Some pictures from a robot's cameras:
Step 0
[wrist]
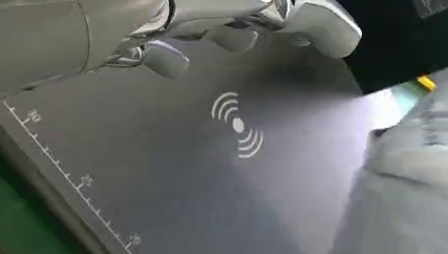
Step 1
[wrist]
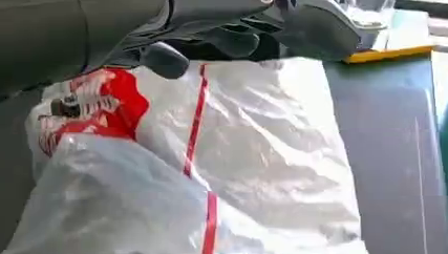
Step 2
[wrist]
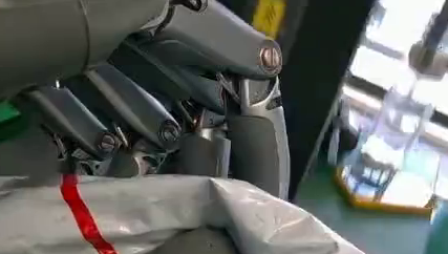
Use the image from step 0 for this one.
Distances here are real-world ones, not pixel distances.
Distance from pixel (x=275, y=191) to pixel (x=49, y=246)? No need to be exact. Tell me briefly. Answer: Estimated: 17 cm.
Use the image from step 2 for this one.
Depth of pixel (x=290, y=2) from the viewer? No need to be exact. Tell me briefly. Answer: Looks like 35 cm.
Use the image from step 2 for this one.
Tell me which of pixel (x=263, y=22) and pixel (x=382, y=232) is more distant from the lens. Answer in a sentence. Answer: It would be pixel (x=382, y=232).
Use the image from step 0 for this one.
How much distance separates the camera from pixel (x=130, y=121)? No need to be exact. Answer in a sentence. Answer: I'd estimate 29 cm.
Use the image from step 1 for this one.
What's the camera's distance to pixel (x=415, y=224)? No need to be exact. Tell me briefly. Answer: Roughly 24 cm.
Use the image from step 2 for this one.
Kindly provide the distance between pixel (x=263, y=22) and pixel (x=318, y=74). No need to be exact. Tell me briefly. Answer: Roughly 6 cm in a straight line.
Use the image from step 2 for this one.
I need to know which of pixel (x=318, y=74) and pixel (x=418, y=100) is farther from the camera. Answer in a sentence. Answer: My answer is pixel (x=418, y=100).
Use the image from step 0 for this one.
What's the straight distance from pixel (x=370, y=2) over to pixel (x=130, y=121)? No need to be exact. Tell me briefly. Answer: Around 24 cm, point to point.
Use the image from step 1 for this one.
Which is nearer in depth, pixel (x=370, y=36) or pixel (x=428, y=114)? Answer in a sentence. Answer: Pixel (x=428, y=114) is the nearer one.
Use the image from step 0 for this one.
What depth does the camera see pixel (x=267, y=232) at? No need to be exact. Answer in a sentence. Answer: It's roughly 33 cm from the lens.
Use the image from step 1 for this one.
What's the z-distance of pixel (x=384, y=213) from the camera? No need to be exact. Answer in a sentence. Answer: Its depth is about 25 cm.
